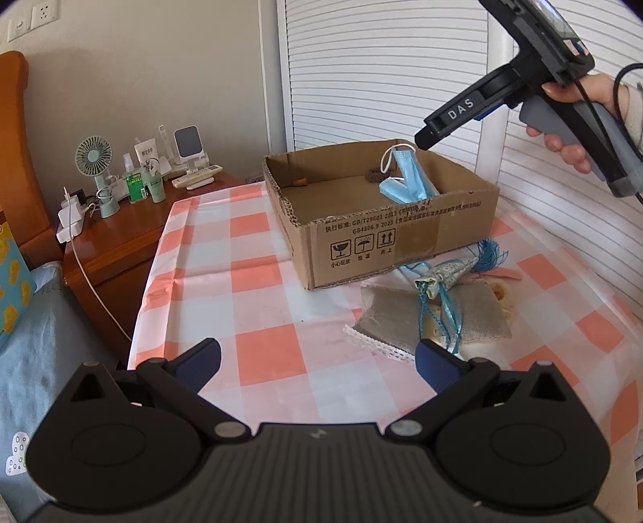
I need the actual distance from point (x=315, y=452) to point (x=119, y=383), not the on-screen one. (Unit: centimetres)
6.6 centimetres
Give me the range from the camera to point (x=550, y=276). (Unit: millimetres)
292 millimetres
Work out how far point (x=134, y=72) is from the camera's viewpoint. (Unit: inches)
24.5 inches
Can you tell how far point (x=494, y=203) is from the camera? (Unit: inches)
12.4 inches
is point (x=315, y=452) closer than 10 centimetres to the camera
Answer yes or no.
Yes
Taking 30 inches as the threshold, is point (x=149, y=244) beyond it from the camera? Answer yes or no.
No
